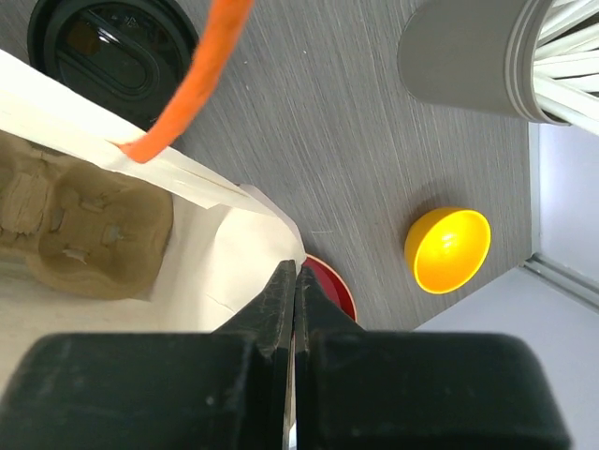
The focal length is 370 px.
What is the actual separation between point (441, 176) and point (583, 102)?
0.188 meters

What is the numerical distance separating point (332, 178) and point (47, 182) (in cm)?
27.0

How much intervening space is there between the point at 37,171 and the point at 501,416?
1.203 feet

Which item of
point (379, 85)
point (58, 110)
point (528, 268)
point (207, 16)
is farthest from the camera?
point (528, 268)

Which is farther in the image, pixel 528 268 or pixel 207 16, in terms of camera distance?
pixel 528 268

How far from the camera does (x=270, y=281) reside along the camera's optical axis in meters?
0.112

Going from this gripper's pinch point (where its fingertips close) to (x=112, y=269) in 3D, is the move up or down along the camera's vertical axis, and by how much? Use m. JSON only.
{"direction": "down", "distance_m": 0.023}

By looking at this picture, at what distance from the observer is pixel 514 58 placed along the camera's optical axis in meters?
0.262

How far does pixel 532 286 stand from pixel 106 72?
653mm

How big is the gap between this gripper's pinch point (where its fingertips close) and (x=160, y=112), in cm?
12.7

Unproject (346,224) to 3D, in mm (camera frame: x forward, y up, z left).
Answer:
(439, 0, -55)

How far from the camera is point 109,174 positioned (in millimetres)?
324

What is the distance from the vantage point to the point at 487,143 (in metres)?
0.468

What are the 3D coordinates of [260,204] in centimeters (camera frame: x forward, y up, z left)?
(15.1, 0.8, 1.7)

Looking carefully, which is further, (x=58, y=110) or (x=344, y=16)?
(x=344, y=16)

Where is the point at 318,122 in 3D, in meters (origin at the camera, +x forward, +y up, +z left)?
(0.375, 0.105, -0.018)

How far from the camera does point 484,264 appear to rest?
562 mm

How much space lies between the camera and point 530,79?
259 mm

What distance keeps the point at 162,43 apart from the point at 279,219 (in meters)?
0.125

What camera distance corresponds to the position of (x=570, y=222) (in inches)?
21.20

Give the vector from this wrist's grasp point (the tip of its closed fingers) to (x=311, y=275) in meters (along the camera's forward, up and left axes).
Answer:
(-0.029, 0.002, -0.006)

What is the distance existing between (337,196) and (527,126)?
283mm

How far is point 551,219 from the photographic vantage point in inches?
22.28

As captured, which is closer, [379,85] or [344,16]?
[344,16]

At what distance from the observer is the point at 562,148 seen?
492 mm

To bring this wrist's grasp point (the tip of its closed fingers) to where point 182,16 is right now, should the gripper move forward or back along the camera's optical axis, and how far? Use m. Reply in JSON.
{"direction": "forward", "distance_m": 0.051}

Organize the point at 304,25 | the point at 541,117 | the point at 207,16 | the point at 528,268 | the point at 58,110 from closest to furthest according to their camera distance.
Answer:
the point at 58,110 → the point at 541,117 → the point at 207,16 → the point at 304,25 → the point at 528,268
